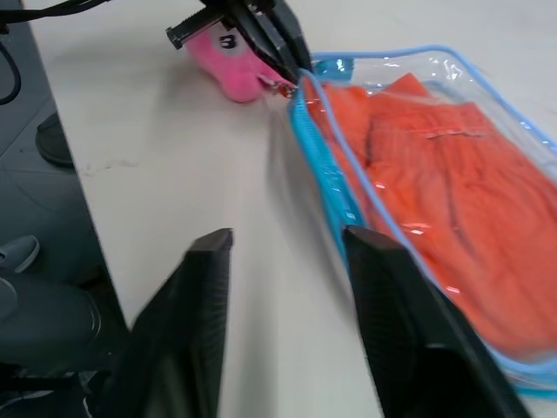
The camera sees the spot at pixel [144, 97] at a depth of 12 inches.
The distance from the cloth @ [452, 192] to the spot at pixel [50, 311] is 15 inches.
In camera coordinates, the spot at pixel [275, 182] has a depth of 10 inches.
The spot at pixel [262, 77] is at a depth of 11 inches.
